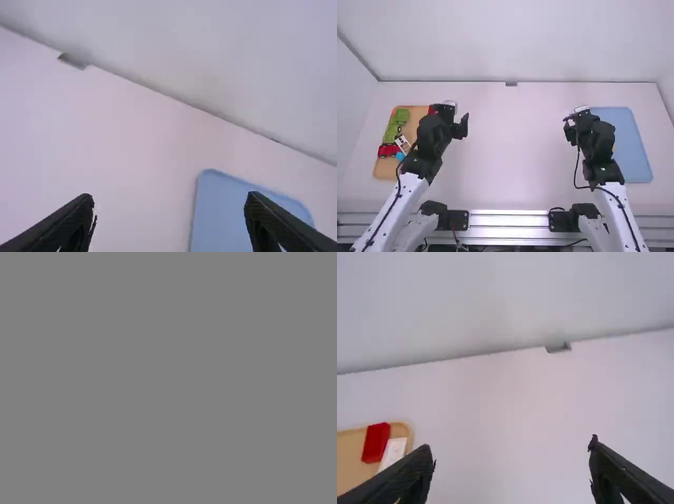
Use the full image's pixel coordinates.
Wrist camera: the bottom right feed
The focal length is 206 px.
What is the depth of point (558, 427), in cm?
39.2
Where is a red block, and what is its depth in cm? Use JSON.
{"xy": [376, 442], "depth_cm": 34.9}
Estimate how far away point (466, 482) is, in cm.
32.9
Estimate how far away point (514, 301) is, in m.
0.457
